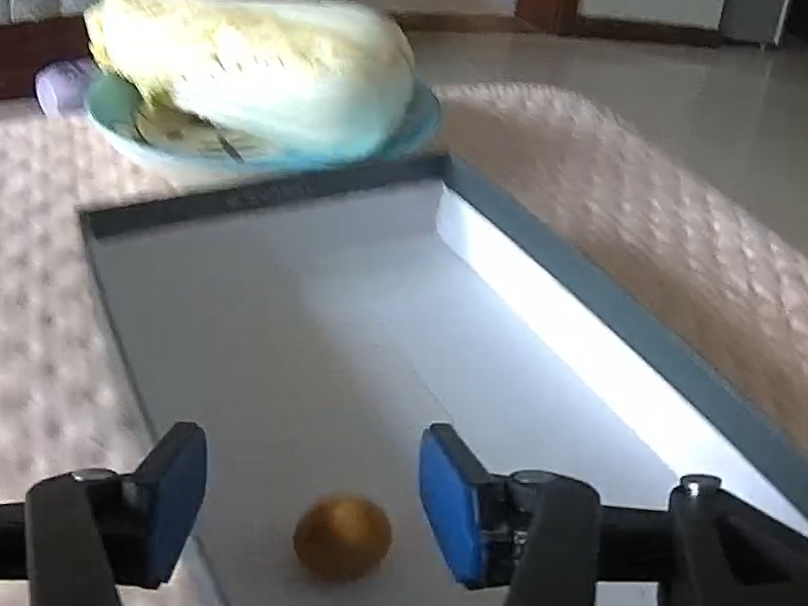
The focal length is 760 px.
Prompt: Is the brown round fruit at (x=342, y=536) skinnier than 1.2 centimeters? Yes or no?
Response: No.

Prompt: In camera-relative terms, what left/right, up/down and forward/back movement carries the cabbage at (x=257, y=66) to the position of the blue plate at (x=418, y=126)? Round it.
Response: 9 centimeters to the right, 3 centimeters down and 3 centimeters forward.

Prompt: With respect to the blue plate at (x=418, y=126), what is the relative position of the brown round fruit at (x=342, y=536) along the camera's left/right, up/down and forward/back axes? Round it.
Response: 5 centimeters to the left, 15 centimeters down and 22 centimeters back.

